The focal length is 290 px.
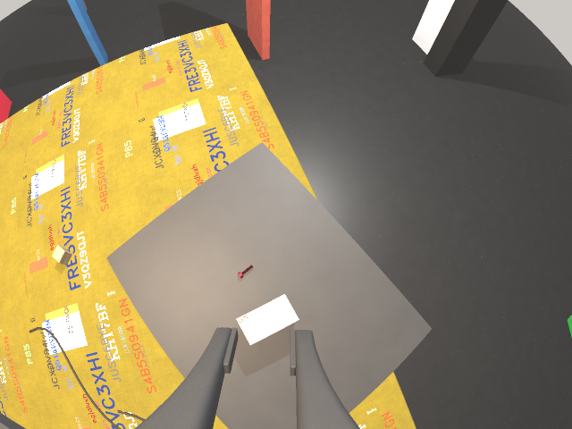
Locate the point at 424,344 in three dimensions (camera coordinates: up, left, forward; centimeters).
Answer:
(-53.3, -56.9, 101.2)

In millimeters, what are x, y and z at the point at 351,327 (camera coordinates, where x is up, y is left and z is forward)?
(-190, -111, 455)

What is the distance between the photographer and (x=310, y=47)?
61.44 inches

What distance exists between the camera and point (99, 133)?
1.869ft

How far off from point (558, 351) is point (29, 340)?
7.211ft

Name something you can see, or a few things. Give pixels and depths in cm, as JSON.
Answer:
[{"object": "block", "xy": [62, 255], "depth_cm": 44.2}, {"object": "box", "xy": [267, 319], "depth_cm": 38.5}, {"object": "bolt", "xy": [244, 272], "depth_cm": 47.3}]

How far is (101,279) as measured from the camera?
0.459 meters

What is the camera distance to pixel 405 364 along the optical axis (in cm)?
98.4

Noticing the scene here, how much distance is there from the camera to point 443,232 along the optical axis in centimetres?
118.6

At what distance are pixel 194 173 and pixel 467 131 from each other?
61.57 inches

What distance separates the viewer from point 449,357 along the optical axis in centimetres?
99.2

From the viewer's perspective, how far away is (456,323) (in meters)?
1.043

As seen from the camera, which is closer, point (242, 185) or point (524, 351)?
point (242, 185)

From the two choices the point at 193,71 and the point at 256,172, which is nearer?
the point at 256,172

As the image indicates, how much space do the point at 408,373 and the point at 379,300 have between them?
0.770 m

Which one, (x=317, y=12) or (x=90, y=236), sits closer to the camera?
(x=90, y=236)

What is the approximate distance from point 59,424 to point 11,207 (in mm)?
518

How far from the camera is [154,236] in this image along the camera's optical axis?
0.492 meters
